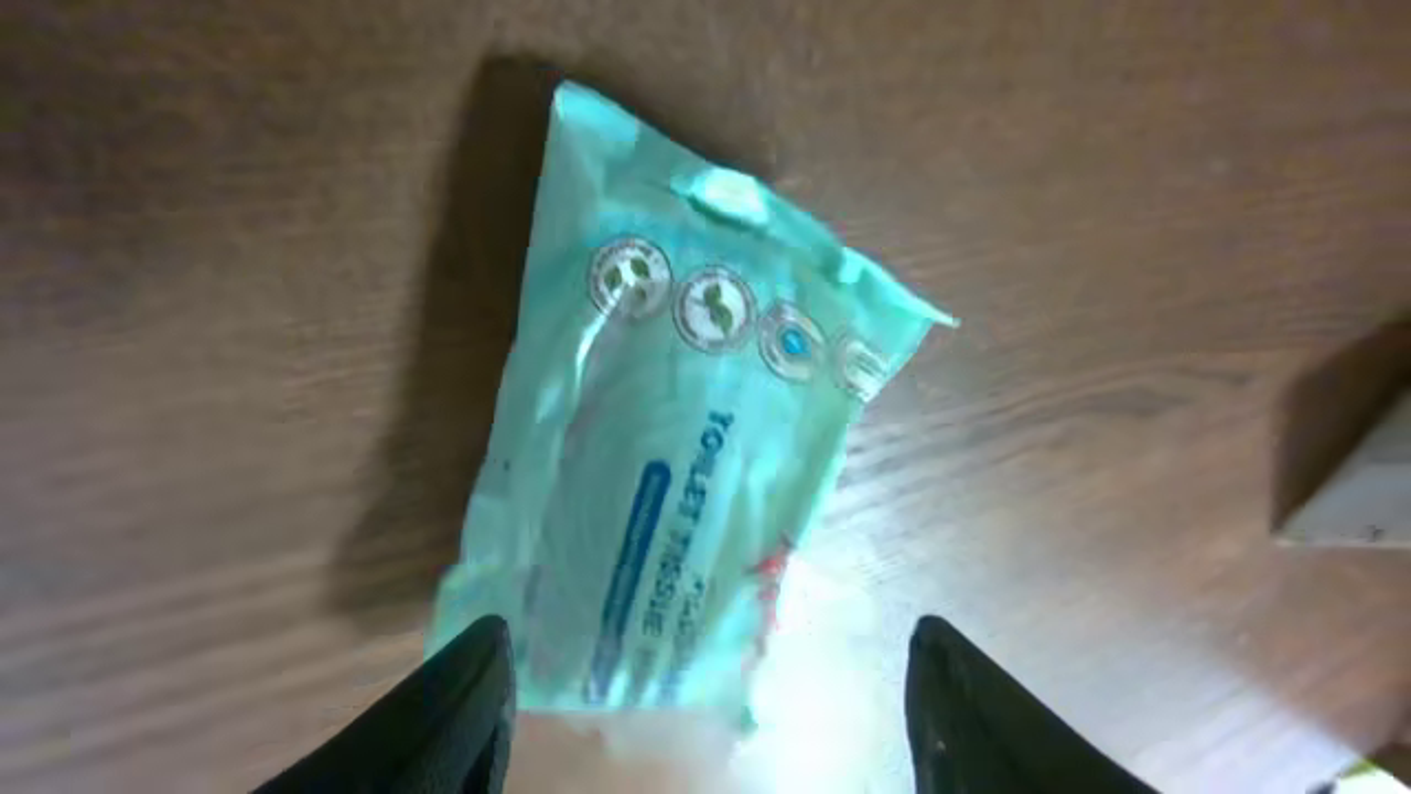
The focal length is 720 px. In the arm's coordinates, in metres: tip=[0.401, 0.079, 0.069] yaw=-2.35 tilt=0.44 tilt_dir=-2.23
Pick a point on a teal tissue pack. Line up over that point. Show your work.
Teal tissue pack: at (673, 475)
Where the gripper would land: (617, 531)
Gap right in the picture ≈ 0.011 m
Gap up in the picture ≈ 0.009 m
Picture right, in the arm's axes = (cos(yaw), sin(yaw)) = (cos(-2.35), sin(-2.35)) = (-0.703, -0.711)
Picture up, in the arm's axes = (-sin(yaw), cos(yaw)) = (0.711, -0.703)
Move = gap right · picture right + gap up · picture up = 0.011 · (-0.703, -0.711) + 0.009 · (0.711, -0.703) = (-0.001, -0.014) m
Target = tip + move = (0.401, 0.079) + (-0.001, -0.014) = (0.400, 0.065) m
Length of the move = √((-0.001)² + (-0.014)²) = 0.014 m
Lined up before the move (within 0.02 m)? 0.014 < 0.02, so yes
